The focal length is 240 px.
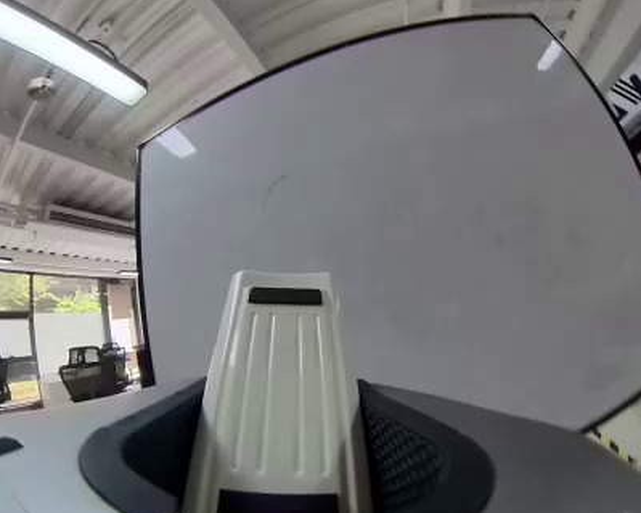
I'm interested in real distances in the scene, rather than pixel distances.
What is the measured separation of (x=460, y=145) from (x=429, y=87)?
130mm

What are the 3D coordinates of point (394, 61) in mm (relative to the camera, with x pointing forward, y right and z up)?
(402, 158, 381)

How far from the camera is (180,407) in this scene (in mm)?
65

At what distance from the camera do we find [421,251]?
354 mm

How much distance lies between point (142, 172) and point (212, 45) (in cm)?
146.8

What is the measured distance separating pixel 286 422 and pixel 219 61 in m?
2.118

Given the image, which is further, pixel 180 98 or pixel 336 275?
pixel 180 98

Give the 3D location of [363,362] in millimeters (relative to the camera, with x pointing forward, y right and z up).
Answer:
(348, 67, -157)

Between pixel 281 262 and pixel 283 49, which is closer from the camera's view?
pixel 281 262

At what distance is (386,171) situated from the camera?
0.381 metres

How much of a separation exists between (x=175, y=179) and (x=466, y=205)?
1.899 ft

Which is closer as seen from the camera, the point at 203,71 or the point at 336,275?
the point at 336,275

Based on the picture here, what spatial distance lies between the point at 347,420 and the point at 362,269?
11.81 inches

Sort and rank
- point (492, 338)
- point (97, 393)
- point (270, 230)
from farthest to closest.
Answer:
point (97, 393) → point (270, 230) → point (492, 338)

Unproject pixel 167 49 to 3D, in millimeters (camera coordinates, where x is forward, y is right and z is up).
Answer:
(1124, -978, 1418)

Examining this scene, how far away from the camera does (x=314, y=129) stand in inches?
16.45

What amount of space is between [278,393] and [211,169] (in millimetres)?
493

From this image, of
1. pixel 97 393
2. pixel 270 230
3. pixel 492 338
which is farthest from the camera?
pixel 97 393

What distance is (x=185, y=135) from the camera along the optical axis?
49.1 centimetres

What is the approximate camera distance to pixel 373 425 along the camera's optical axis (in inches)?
2.96

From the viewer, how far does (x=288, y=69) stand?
45.0cm

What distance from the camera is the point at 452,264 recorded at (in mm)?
343

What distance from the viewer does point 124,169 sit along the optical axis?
1.985 meters
